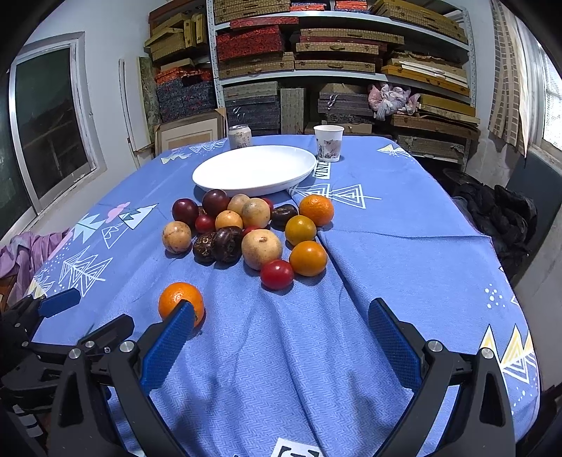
What is the true 3D distance from the spot at pixel x=303, y=95 to the spot at pixel x=431, y=235 in meters? Tell me briefly. -> approx 1.39 meters
The spot at pixel x=343, y=312 or the spot at pixel x=270, y=110: which one is nearer the camera? Answer in a sentence. -> It looks like the spot at pixel x=343, y=312 is nearer.
How far does the spot at pixel x=303, y=95 lie from the point of view of this shot in meters? Tell me briefly. -> 1.24 meters from the camera.
Find the distance between the spot at pixel x=269, y=419 and the camera. In meters, please. Answer in a sentence. -> The spot at pixel x=269, y=419 sits about 0.12 meters away.
So which is further, the spot at pixel x=263, y=276 or the spot at pixel x=431, y=235? Answer in a sentence. -> The spot at pixel x=431, y=235 lies farther out.
Could you estimate how far the spot at pixel x=241, y=377 is from the camera in meters? Answer in a sentence. -> It's 0.15 meters away.
